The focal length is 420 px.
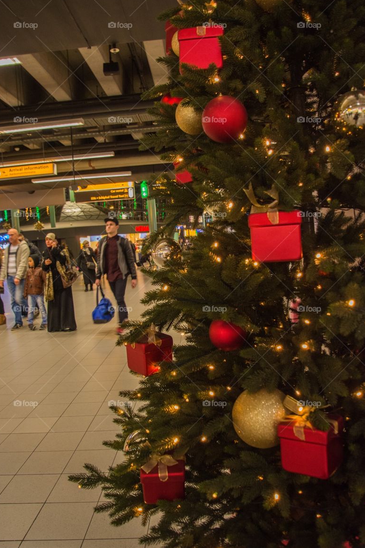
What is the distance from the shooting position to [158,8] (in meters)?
4.48

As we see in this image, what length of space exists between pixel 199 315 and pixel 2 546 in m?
1.71

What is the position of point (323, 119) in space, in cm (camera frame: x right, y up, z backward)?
(44, 49, -133)

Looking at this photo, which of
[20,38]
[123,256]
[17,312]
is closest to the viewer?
[20,38]

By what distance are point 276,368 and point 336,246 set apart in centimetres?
37

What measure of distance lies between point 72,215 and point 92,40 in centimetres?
3106

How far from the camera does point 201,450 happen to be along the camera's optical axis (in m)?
1.36

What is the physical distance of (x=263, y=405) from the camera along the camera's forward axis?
114 cm

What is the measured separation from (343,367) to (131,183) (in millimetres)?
13490

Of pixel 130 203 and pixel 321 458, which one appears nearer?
pixel 321 458

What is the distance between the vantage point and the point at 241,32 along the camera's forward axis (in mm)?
1263

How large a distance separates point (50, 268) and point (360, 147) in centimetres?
609

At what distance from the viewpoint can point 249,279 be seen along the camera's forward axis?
1.18 metres

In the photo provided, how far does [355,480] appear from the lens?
1.06 meters

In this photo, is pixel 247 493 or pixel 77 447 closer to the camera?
pixel 247 493

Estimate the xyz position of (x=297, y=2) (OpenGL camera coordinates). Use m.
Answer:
(0.36, 0.85, -1.33)

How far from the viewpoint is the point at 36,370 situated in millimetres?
4858

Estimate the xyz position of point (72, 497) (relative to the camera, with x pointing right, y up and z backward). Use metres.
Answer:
(-0.63, -1.28, -2.37)

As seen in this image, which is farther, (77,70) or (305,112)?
(77,70)

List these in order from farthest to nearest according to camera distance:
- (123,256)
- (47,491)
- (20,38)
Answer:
(123,256) > (20,38) > (47,491)

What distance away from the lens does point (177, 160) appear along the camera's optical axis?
160cm

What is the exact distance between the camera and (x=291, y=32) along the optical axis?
1269mm

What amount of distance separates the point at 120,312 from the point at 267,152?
5142mm
